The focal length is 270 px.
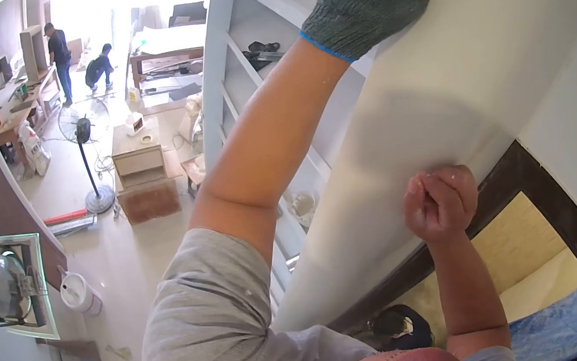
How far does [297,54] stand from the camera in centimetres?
22.6

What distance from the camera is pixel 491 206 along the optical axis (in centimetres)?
48.6

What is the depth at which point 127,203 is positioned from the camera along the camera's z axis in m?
2.055

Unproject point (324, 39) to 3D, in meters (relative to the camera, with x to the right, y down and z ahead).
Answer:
(0.027, -0.118, 0.199)

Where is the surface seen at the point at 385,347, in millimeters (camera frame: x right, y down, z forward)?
(648, 1230, 1558)

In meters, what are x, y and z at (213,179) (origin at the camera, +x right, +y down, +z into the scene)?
(-0.082, -0.001, 0.283)

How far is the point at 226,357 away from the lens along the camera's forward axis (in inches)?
6.53

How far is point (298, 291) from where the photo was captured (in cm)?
66.8

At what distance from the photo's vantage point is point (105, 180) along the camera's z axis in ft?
7.453

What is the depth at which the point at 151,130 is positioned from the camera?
184.9 centimetres

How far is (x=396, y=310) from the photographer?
5.302ft

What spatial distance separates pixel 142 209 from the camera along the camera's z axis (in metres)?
2.152
